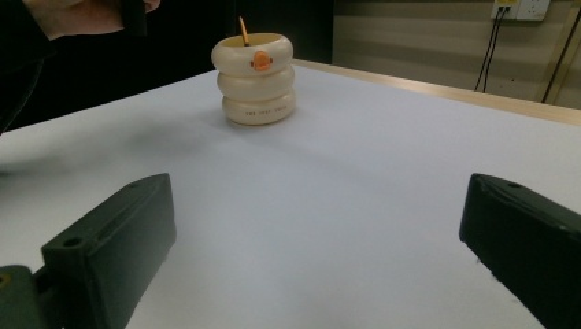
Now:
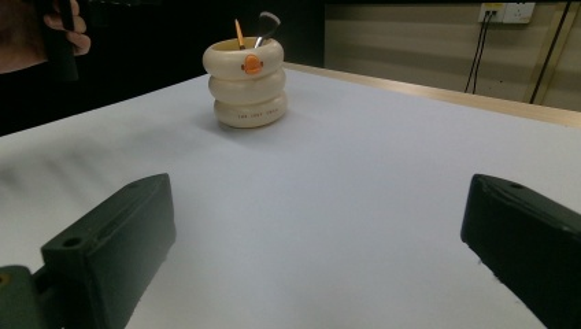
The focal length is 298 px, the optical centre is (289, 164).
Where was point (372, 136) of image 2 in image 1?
[381, 135]
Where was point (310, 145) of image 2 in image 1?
[318, 144]
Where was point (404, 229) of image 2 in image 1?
[415, 230]
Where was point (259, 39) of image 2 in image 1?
[269, 35]
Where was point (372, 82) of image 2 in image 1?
[381, 80]
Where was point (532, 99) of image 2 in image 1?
[544, 98]
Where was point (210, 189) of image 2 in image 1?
[218, 186]
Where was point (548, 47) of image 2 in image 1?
[563, 45]
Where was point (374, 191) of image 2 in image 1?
[384, 191]
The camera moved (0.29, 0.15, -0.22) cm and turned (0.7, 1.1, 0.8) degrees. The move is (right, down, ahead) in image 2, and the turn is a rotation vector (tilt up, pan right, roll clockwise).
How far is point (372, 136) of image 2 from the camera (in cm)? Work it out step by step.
In image 1: (381, 135)
Lens distortion: small
Without the rotation = (381, 135) rotated by (-0.7, -1.1, -0.8) degrees = (374, 138)
Parallax in x = 374 - 372 = 2 px, too small to triangulate
Depth by eye ~ 34.4 cm
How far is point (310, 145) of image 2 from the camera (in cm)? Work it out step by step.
In image 1: (318, 144)
Lens distortion: small
Without the rotation = (318, 144) rotated by (-0.7, -1.1, -0.8) degrees = (312, 147)
Parallax in x = 312 - 310 = 2 px, too small to triangulate
Depth by eye ~ 33.9 cm
